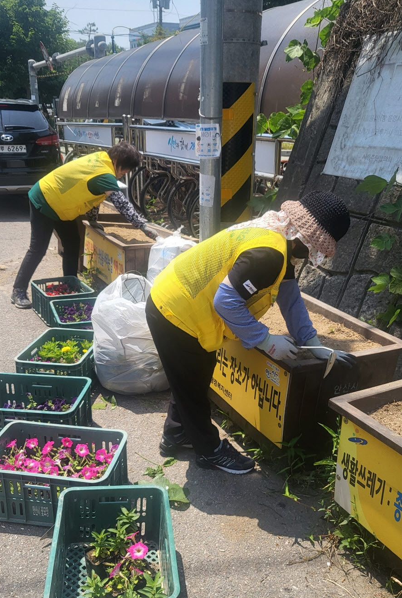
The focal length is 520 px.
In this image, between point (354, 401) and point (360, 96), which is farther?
point (360, 96)

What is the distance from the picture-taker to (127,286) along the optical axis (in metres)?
3.81

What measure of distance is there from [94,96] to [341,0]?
944 centimetres

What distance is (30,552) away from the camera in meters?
2.29

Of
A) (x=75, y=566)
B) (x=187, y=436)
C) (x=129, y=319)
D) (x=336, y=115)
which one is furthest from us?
(x=336, y=115)

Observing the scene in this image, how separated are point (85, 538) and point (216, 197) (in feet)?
7.83

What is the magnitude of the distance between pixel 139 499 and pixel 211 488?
49cm

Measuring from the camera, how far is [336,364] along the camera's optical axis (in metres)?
2.57

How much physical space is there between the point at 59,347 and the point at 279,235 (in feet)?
7.06

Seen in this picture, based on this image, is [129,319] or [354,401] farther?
[129,319]

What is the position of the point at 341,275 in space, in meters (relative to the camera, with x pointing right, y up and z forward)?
(1.03, 0.17, 3.83)

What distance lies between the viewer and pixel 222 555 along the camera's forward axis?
2312 mm

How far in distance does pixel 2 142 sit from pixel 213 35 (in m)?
6.45

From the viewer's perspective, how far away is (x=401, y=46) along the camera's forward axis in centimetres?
359

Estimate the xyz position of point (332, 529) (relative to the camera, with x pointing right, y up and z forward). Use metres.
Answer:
(0.61, -1.07, 2.43)

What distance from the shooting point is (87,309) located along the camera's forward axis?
4543mm

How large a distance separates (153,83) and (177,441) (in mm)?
8226

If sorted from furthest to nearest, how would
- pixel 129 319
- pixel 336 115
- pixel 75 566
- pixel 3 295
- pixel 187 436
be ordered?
pixel 3 295 > pixel 336 115 > pixel 129 319 > pixel 187 436 > pixel 75 566

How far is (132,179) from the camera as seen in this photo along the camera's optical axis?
9.81m

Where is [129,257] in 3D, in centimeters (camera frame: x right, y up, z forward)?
(-67, 39, 489)

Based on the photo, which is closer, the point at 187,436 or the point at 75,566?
the point at 75,566

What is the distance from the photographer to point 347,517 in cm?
237

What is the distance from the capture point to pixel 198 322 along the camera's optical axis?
2475mm
